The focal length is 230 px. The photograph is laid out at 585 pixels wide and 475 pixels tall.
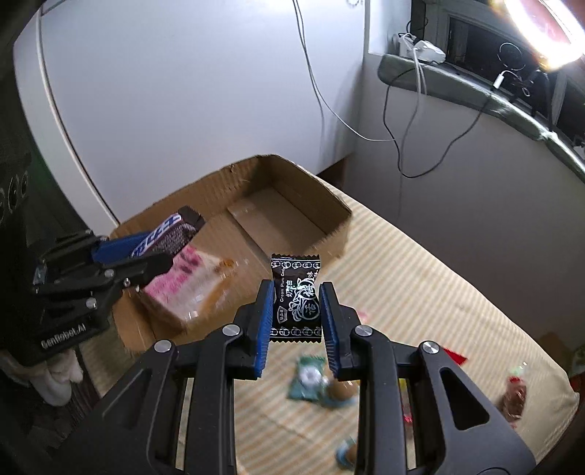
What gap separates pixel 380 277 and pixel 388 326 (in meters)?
0.06

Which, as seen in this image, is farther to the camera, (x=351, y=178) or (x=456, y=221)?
(x=351, y=178)

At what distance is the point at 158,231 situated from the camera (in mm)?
147

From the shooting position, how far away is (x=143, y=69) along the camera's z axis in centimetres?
17.6

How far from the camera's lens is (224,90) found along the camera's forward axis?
0.28m

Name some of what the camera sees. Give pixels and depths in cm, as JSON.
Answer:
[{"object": "black candy", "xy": [296, 303], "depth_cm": 11.3}]

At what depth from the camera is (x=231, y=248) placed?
272mm

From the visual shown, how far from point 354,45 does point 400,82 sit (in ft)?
0.47

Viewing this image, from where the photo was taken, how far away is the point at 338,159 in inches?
24.76

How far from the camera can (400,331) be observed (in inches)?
7.88

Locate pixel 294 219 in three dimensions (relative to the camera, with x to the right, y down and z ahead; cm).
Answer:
(0.1, -1.6, 30.1)

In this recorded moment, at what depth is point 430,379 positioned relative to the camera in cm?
4.8

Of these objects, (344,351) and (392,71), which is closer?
(344,351)

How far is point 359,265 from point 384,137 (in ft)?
1.45

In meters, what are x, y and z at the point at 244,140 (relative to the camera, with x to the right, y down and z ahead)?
(-0.087, -0.161, 0.372)

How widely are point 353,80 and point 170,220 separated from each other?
1.784ft

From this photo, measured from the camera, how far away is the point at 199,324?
0.500 ft

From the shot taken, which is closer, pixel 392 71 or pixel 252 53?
pixel 252 53
